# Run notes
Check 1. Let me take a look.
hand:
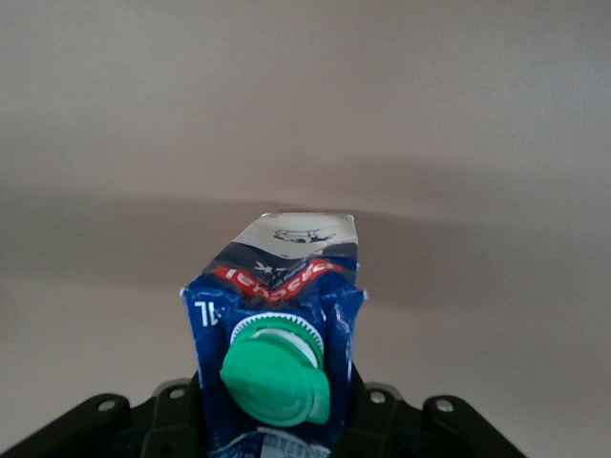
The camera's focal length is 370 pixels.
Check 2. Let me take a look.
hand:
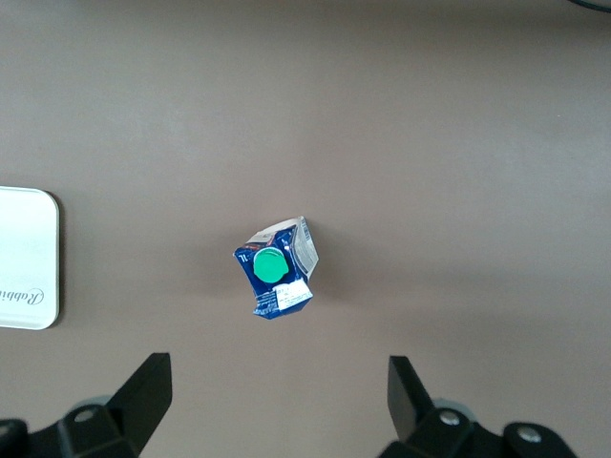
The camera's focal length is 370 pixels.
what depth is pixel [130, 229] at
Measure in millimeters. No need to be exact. The z-distance from the camera to pixel [130, 229] is 558 millimetres.
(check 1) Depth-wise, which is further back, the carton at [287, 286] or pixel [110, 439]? Of the carton at [287, 286] and pixel [110, 439], the one sitting further away is the carton at [287, 286].
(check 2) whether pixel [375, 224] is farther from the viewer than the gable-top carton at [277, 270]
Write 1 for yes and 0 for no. 1
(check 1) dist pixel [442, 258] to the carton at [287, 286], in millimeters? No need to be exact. Measured in 3D, the distance from pixel [442, 258] to the carton at [287, 286] is 268 millimetres.
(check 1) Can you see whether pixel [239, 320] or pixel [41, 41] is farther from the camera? Of pixel [239, 320] and pixel [41, 41], the one farther from the camera is pixel [41, 41].
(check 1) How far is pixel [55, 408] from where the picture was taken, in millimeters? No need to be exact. Seen from the camera, pixel [55, 408] lies at a depth of 414 millimetres.
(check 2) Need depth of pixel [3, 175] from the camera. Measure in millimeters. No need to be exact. Along the camera's viewing axis, pixel [3, 175] is 555 millimetres out.
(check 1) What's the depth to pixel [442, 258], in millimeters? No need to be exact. Pixel [442, 258] sits 366 millimetres from the camera.
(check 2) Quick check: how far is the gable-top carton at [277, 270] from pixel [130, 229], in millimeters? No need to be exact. Measured point to point, the gable-top carton at [277, 270] and pixel [130, 229] are 318 millimetres apart.
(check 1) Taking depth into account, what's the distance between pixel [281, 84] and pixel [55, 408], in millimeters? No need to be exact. A straight line from pixel [281, 84] to pixel [55, 408] would be 431 millimetres long.
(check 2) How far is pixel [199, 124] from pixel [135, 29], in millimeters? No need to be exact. The Euclidean distance from pixel [199, 124] to pixel [135, 29] measures 160 millimetres.
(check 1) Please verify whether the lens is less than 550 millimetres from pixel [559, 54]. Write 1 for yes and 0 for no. 1
